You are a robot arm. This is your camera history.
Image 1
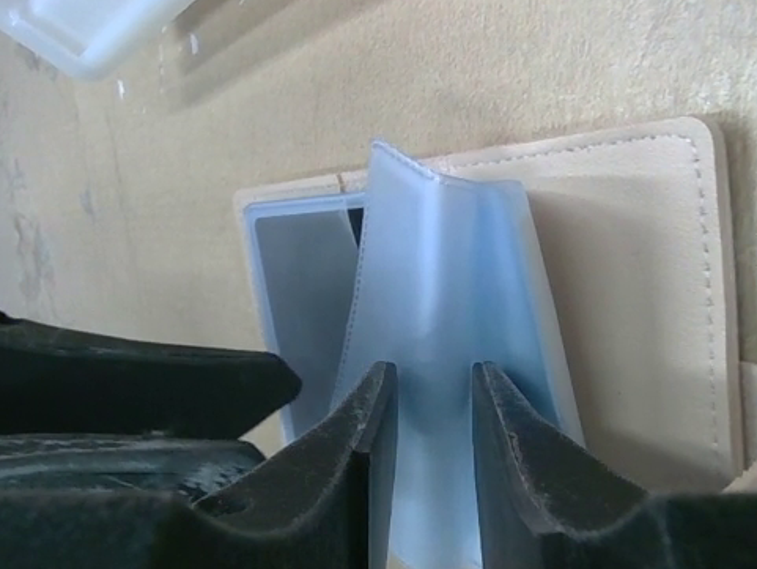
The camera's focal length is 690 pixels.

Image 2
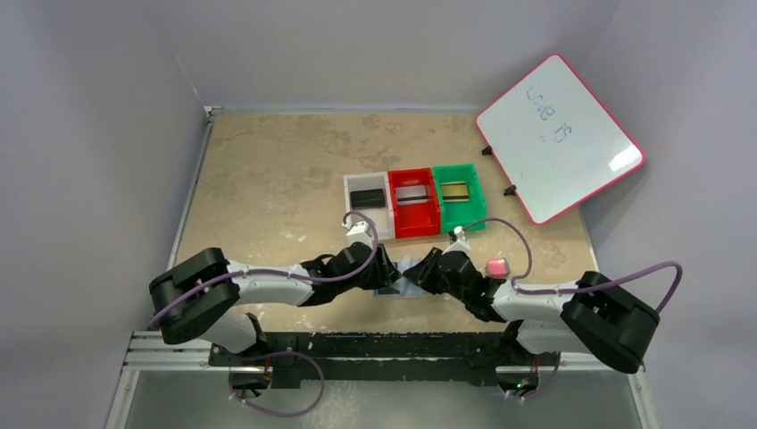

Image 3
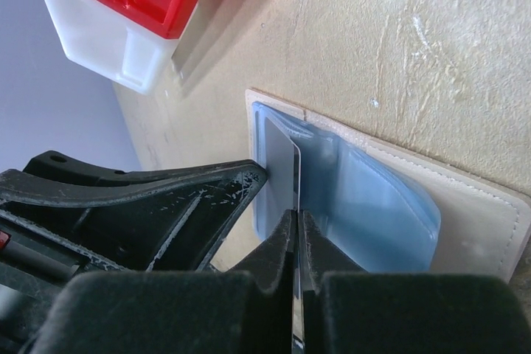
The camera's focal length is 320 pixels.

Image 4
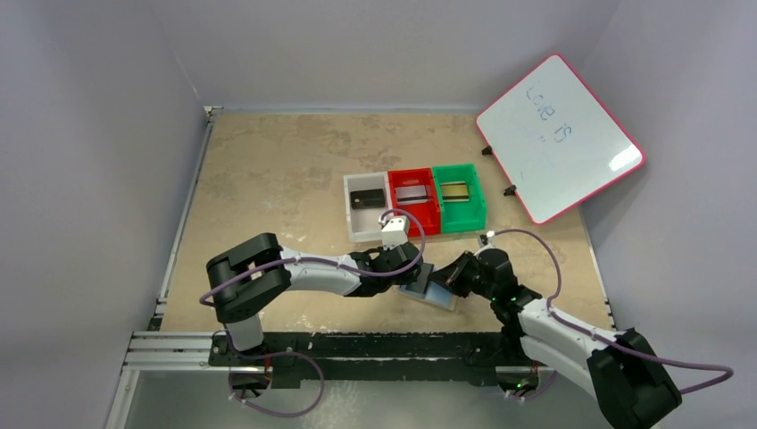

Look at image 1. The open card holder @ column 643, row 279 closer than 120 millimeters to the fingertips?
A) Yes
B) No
A)
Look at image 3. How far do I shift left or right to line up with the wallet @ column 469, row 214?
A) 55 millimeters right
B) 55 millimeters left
A)
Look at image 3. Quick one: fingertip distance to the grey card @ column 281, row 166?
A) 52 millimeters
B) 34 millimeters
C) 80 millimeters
B)
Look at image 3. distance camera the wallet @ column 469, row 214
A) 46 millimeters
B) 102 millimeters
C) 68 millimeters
B)
